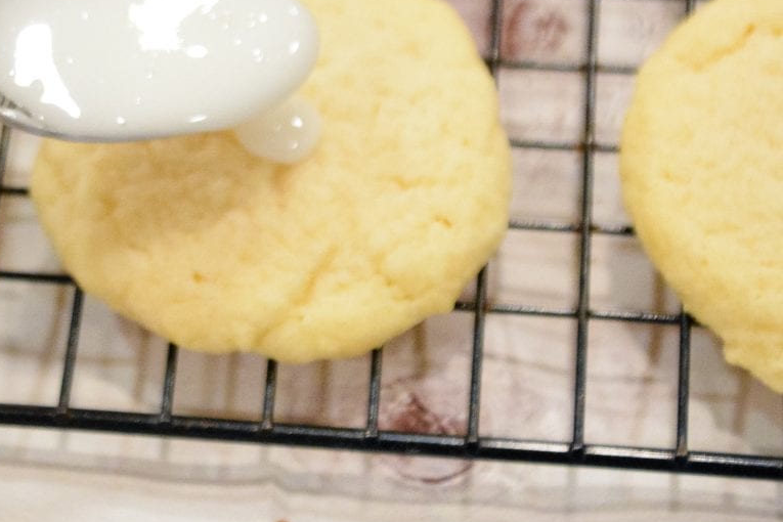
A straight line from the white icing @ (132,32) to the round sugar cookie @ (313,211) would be 4cm long.
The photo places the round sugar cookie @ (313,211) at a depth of 28cm.
